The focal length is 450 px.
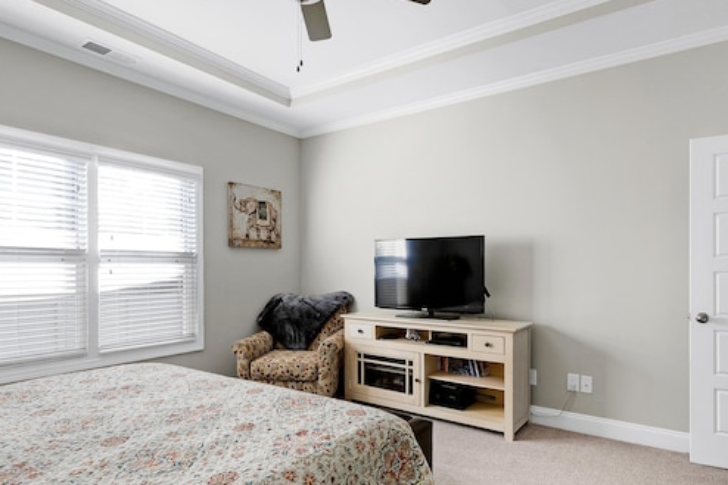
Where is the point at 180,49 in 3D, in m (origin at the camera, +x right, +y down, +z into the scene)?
(-1.30, -1.38, 3.49)

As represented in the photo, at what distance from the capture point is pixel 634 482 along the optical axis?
233 centimetres

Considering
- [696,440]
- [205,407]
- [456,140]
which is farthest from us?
[456,140]

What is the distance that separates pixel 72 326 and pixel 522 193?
3.40 m

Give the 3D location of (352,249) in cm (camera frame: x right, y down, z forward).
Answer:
(-10, 8, 453)

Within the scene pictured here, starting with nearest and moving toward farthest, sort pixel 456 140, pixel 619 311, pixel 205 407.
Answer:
pixel 205 407 < pixel 619 311 < pixel 456 140

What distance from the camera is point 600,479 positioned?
2388mm

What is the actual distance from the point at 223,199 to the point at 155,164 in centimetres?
65

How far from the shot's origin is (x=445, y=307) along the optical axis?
3.53 metres

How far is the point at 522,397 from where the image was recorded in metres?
3.15

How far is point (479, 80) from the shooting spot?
3.56 m

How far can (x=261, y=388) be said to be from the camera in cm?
209

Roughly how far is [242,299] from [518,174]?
9.02ft

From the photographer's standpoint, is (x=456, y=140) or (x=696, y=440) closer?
(x=696, y=440)

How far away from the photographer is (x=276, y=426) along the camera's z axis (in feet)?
5.20

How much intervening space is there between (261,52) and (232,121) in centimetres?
100

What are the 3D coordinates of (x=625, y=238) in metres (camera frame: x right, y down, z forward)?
(1.82, -0.03, 2.98)

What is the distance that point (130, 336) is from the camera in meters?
3.60

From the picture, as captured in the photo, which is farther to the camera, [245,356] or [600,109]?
[245,356]

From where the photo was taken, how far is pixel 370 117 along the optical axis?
443 cm

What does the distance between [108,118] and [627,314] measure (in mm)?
3979

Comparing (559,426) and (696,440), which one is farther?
(559,426)

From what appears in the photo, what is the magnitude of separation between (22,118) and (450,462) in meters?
3.48
